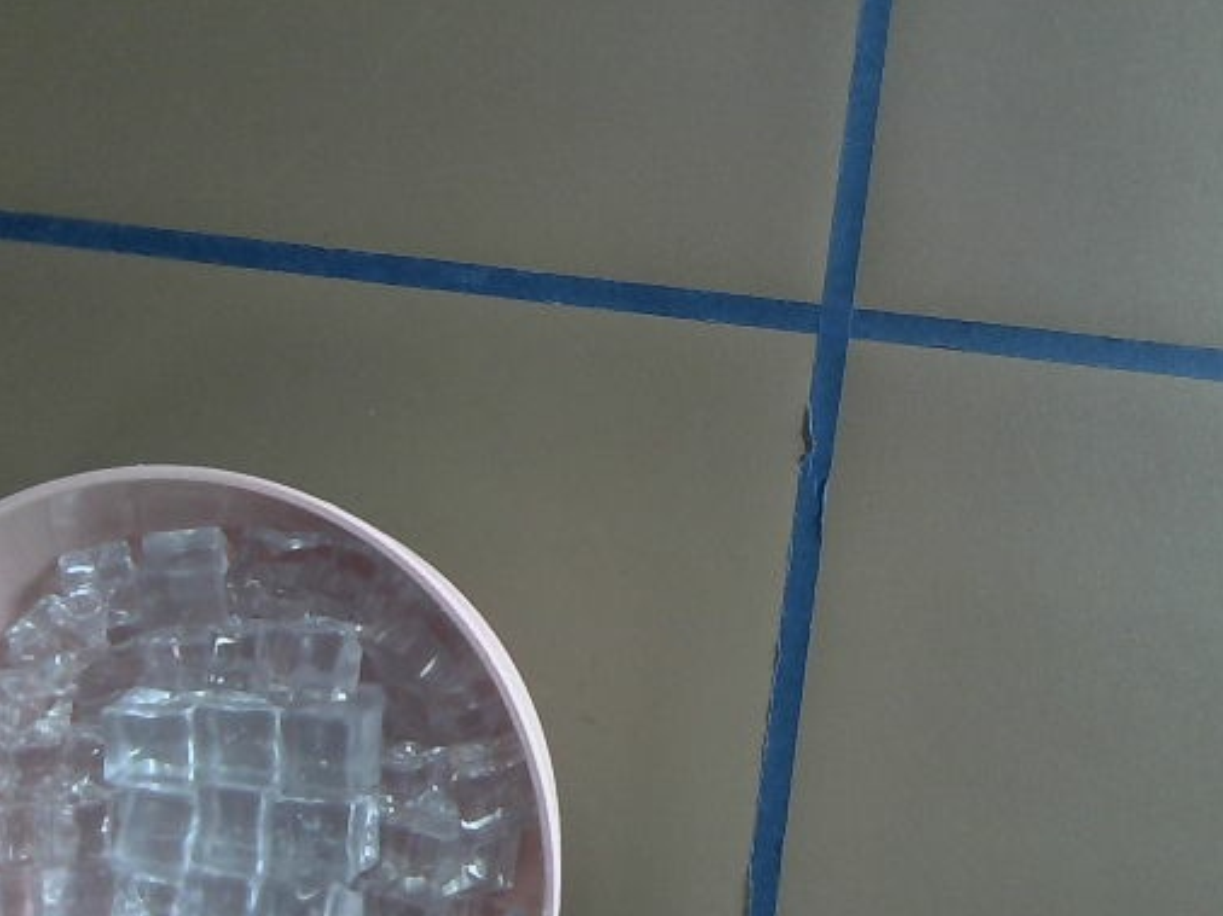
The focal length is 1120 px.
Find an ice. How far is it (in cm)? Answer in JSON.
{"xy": [146, 726], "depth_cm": 31.2}
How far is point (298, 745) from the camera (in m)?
0.313
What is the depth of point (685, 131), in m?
0.373
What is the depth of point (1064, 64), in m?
0.367
